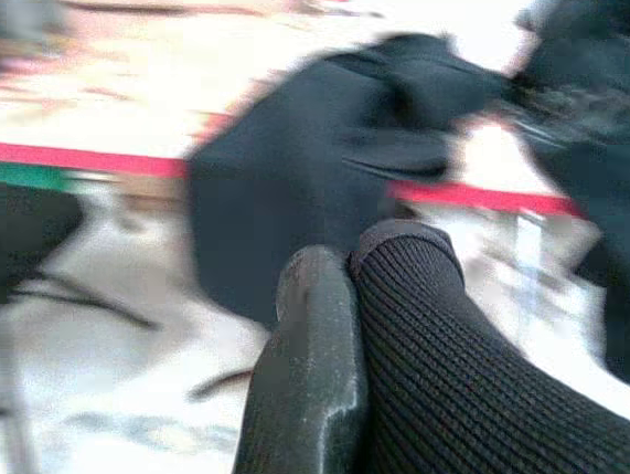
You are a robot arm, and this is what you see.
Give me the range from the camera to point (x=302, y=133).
Around 35.0 cm.
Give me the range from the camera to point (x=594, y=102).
Around 37.1 cm.
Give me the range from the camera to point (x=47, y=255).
Around 83.3 cm.
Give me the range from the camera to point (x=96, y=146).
Around 39.2 cm.
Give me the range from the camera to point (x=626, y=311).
Around 34.3 cm.
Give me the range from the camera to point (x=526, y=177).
Around 35.7 cm.
